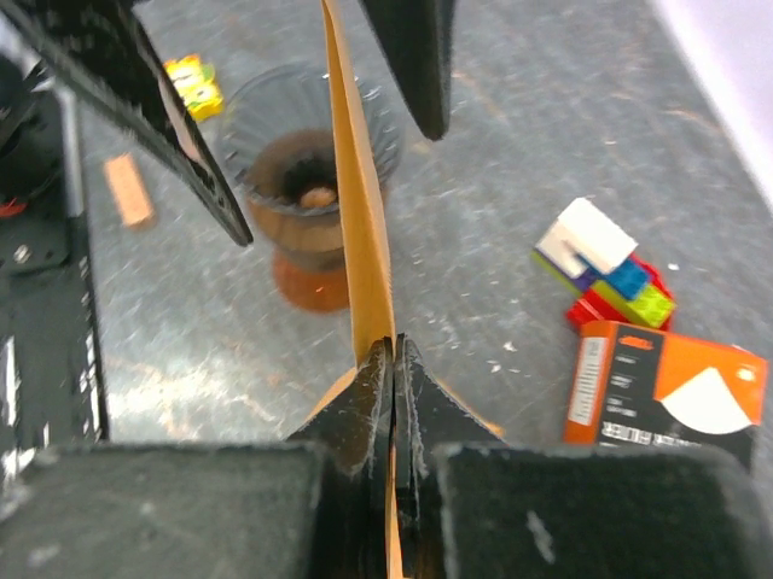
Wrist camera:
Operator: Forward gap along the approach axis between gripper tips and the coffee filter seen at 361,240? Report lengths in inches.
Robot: 0.5 in.
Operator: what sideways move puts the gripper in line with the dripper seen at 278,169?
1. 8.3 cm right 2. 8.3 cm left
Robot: 2
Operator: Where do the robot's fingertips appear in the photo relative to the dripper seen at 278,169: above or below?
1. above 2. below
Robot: 2
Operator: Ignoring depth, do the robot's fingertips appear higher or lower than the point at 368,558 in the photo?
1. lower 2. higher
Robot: 2
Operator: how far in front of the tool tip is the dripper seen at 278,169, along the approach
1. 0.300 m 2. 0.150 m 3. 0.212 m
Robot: 3
